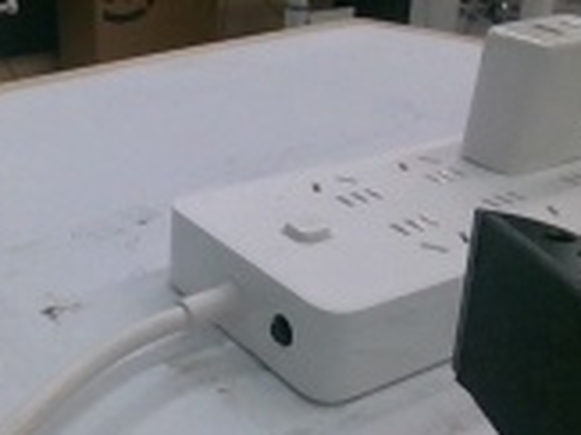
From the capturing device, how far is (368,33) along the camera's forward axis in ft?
2.24

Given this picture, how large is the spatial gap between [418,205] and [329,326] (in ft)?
0.26

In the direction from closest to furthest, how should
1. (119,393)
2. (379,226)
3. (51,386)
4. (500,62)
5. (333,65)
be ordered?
1. (51,386)
2. (119,393)
3. (379,226)
4. (500,62)
5. (333,65)

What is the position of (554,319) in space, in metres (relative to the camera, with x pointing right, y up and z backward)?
(0.029, -0.012, -0.093)

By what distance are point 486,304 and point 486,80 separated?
201 mm

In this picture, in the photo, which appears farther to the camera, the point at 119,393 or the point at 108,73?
the point at 108,73

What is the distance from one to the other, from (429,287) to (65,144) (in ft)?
0.78

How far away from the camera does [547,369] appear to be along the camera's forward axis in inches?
3.69

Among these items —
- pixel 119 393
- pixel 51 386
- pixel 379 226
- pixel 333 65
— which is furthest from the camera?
pixel 333 65

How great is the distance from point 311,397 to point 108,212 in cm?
14.2

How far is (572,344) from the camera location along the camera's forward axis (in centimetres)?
8.9

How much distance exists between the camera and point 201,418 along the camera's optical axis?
201mm

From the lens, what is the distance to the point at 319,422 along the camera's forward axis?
0.670ft

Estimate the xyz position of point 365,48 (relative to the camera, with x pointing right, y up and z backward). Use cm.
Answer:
(5.5, 13.3, -63.3)

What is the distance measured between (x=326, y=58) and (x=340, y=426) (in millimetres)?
424

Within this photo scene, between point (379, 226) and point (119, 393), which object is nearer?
point (119, 393)

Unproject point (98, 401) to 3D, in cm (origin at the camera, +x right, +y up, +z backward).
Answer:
(-5.2, -5.0, -20.3)

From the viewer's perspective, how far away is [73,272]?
267mm

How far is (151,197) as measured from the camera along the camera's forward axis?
335mm

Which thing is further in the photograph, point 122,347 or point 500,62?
point 500,62

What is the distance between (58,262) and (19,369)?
67 millimetres

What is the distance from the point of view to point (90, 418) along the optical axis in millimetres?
196

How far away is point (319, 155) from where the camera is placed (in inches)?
15.54
